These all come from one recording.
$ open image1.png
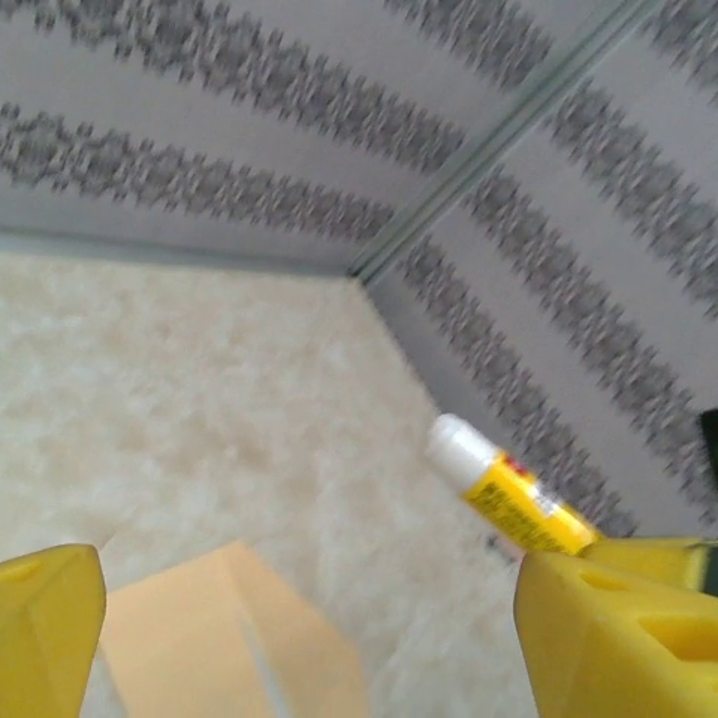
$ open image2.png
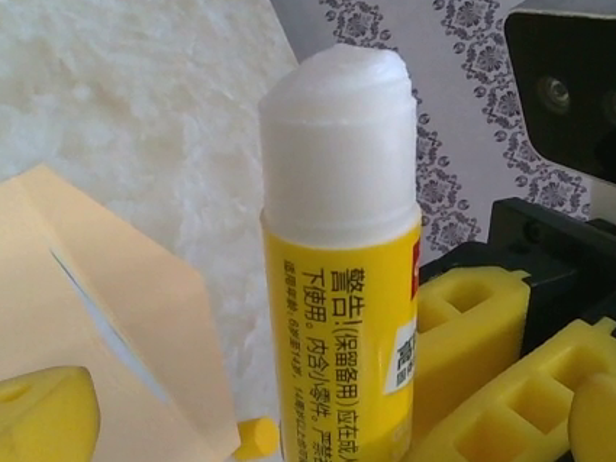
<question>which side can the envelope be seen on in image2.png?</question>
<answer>left</answer>
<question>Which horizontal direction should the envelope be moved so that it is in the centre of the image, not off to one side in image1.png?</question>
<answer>right</answer>
